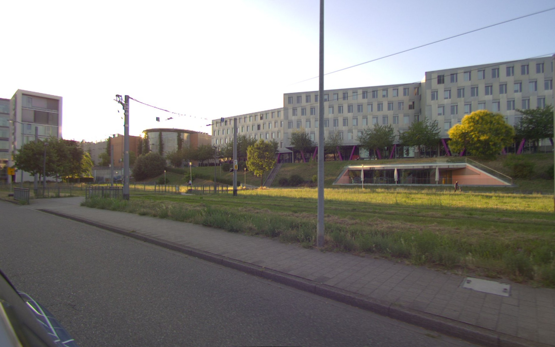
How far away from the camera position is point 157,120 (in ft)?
67.6

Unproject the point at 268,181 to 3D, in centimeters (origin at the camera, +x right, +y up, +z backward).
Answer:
(-106, -224, -7126)

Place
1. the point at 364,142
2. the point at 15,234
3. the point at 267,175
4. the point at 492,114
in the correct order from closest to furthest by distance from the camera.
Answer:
the point at 15,234, the point at 492,114, the point at 364,142, the point at 267,175

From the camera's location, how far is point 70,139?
64159 mm

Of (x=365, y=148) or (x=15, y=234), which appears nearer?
(x=15, y=234)

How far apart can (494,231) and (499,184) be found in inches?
1978

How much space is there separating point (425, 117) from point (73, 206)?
66206 mm

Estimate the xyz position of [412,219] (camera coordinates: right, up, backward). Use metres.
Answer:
(4.26, -1.38, -8.81)

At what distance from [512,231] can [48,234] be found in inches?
457

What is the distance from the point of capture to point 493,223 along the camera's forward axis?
304 inches

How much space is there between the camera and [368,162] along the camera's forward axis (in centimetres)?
6682

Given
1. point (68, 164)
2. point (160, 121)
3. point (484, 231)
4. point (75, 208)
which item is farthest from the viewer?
point (68, 164)

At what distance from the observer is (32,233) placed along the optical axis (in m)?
7.83

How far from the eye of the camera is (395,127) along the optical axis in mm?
79459

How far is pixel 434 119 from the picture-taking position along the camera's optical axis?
69.5m

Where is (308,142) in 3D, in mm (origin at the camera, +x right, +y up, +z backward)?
(9658, 7902, -79575)

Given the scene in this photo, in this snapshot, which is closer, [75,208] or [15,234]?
[15,234]

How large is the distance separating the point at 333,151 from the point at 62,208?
6948 cm

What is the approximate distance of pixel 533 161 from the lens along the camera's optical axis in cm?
4395

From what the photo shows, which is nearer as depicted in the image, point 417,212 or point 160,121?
point 417,212

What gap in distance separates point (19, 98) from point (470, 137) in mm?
103873

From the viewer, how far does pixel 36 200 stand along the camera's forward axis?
22.4m

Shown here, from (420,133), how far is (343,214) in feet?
198
